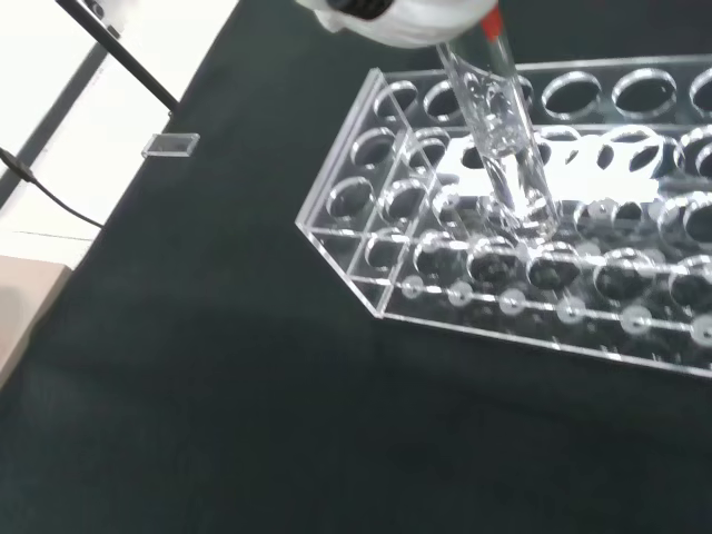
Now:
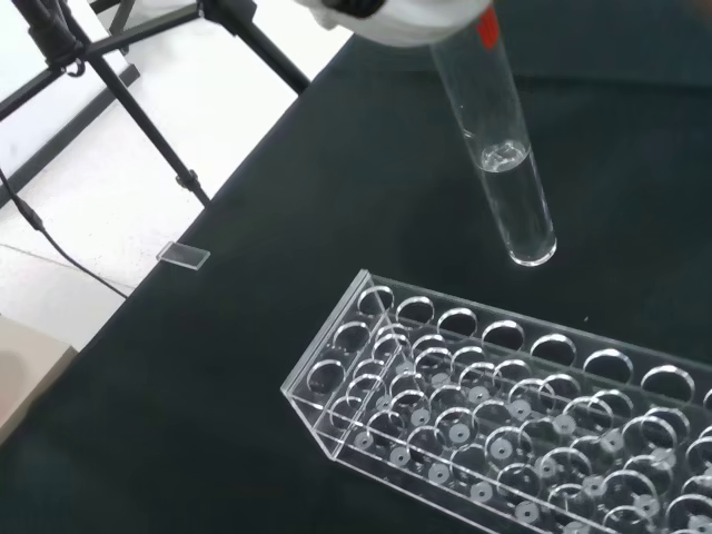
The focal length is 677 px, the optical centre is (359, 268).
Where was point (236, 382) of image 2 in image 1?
[252, 258]
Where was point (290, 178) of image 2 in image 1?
[276, 34]
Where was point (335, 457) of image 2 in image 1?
[382, 312]
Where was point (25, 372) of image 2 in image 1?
[22, 303]
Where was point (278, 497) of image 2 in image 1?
[323, 369]
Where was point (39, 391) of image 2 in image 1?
[38, 318]
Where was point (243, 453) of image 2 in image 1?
[273, 331]
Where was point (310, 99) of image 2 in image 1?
out of view
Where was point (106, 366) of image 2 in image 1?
[105, 276]
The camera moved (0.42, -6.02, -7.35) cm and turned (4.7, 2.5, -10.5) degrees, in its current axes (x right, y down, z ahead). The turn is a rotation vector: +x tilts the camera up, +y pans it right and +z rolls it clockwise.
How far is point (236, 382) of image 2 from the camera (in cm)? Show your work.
In image 1: (252, 258)
Lens distortion: small
Corrected for the turn = (252, 258) rotated by (-4.7, -2.5, 10.5) degrees = (220, 291)
Parallax in y = 291 - 382 = -91 px
Pixels from centre = 291 - 268 = 23 px
Depth = (focal length · move down - pixels from centre · move ahead) / parallax = (677 · (-6.02) - 23 · (-7.35)) / (-91) = (-4075.54 - (-169.05)) / (-91) = -3906.49 / (-91) = 42.9 cm
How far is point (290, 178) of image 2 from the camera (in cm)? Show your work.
In image 1: (276, 34)
Lens distortion: small
Corrected for the turn = (276, 34) rotated by (-4.7, -2.5, 10.5) degrees = (287, 80)
Parallax in y = 80 - 178 = -98 px
Pixels from centre = 80 - 268 = -188 px
Depth = (focal length · move down - pixels from centre · move ahead) / parallax = (677 · (-6.02) - (-188) · (-7.35)) / (-98) = (-4075.54 - 1381.8) / (-98) = -5457.34 / (-98) = 55.7 cm
